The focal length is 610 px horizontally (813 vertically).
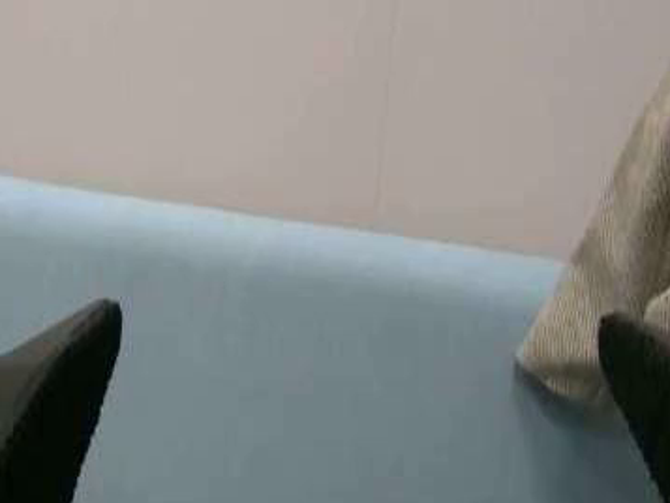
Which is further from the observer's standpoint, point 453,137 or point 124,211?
point 453,137

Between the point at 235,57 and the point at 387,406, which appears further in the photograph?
the point at 235,57

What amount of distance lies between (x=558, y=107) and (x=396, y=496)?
0.52 meters

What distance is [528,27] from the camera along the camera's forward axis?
0.78m

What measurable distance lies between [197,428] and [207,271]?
3.14 inches

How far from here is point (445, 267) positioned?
403mm

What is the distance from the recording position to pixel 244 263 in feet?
1.30

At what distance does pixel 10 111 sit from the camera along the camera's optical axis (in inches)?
25.29

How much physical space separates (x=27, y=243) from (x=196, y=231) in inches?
4.48

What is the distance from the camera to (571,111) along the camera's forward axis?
789mm

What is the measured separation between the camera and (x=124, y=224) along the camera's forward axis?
1.315 feet

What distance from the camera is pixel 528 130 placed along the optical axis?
30.95 inches

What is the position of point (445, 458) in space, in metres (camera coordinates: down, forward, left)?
(0.104, 0.397, -0.073)

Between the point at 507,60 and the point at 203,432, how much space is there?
558mm

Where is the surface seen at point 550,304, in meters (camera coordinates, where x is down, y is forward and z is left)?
(0.026, 0.389, -0.137)

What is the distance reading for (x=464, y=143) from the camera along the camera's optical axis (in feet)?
2.57

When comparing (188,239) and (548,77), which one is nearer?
(188,239)

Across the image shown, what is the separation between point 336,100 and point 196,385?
16.48 inches

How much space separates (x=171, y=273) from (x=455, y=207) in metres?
0.48

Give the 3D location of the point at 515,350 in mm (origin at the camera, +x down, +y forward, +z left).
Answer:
(49, 395, -117)

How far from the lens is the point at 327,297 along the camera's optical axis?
1.297 feet
